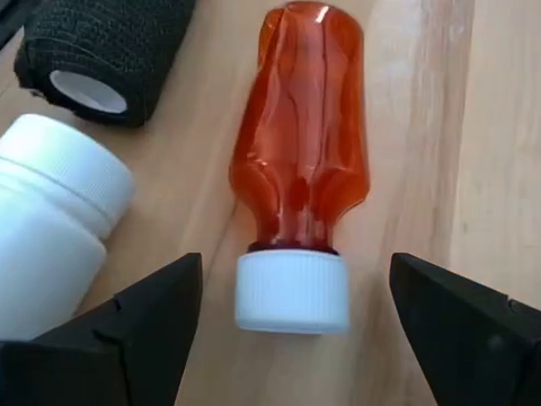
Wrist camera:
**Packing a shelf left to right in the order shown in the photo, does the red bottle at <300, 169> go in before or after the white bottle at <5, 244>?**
after

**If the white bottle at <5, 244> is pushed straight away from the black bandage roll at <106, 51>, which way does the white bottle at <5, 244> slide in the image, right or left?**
left

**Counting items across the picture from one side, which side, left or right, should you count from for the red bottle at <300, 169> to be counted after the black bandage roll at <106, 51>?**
left

